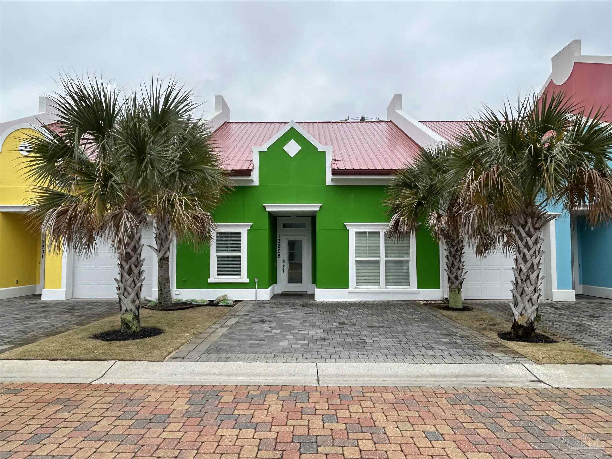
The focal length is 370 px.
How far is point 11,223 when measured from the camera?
541 inches

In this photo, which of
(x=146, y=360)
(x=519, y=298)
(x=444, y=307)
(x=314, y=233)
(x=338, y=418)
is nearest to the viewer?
(x=338, y=418)

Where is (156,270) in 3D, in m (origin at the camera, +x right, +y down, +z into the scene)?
(-5.23, 1.43, 12.94)

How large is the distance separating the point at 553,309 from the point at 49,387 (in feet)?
41.3

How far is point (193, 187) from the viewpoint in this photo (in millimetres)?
9148

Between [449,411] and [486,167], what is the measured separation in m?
4.63

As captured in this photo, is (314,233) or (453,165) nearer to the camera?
(453,165)

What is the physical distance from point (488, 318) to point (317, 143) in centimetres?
761

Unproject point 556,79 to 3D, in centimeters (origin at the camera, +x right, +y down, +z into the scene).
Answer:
(1046, -627, 1545)

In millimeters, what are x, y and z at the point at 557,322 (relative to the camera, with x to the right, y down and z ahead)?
(6289, 2328, 9250)

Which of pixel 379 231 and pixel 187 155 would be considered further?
pixel 379 231

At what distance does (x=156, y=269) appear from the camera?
12969mm

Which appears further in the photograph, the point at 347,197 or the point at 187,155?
the point at 347,197

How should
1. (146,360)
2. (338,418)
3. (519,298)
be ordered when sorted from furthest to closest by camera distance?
(519,298) > (146,360) > (338,418)

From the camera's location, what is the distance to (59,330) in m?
8.31

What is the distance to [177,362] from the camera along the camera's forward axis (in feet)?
19.7

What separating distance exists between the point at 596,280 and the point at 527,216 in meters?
9.47

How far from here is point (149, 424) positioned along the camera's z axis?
13.3 ft

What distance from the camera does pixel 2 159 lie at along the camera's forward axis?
526 inches

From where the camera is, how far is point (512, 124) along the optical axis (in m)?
7.12

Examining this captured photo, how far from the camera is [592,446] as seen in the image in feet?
11.9

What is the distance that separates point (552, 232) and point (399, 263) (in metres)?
5.46

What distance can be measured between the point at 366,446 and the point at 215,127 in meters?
16.2
